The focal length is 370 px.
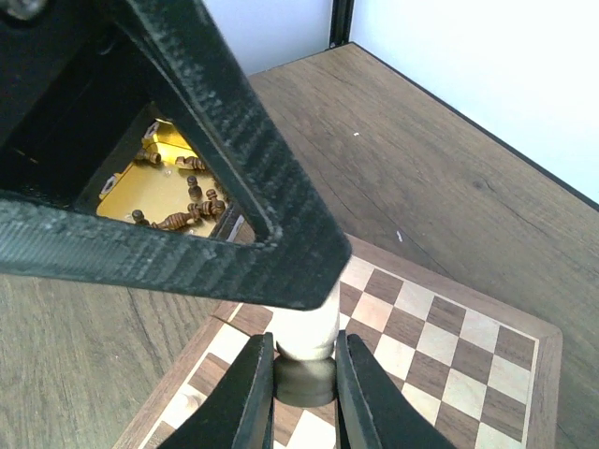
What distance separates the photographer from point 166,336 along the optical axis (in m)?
0.341

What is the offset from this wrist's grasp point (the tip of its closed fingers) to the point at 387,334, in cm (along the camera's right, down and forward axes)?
(7.7, 6.3, 22.6)

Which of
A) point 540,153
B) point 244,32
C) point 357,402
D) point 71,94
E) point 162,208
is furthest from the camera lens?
point 244,32

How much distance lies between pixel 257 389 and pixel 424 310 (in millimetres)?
302

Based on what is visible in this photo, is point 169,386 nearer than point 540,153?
Yes

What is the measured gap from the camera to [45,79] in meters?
0.059

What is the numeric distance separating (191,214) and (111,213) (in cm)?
9.7

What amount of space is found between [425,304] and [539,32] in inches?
14.84

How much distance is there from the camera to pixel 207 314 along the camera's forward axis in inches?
13.99

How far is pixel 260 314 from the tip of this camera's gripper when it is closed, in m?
0.241

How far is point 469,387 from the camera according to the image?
29.6 cm

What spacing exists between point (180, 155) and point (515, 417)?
0.450 meters

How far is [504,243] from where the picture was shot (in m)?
0.416

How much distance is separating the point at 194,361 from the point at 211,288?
0.273 meters

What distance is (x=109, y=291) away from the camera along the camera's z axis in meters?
0.367

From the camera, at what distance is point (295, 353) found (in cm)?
8.6

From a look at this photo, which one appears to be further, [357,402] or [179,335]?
[179,335]

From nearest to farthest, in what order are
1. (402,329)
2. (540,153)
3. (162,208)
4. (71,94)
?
(71,94)
(402,329)
(162,208)
(540,153)

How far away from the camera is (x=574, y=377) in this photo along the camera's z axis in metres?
0.327

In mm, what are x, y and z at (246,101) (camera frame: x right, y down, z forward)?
(-9, -21, 61)

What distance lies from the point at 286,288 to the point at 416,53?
0.654m

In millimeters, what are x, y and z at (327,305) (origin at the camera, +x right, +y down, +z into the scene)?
(7, 19, 86)

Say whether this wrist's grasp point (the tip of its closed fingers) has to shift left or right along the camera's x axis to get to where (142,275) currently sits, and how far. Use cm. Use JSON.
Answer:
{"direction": "left", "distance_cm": 2.6}

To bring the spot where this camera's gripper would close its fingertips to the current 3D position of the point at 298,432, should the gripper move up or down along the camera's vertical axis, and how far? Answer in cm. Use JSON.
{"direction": "down", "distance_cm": 12.3}

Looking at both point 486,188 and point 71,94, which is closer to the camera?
point 71,94

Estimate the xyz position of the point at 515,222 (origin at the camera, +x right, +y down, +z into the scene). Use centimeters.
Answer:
(26.2, -0.3, 43.6)

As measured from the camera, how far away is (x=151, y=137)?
1.578 feet
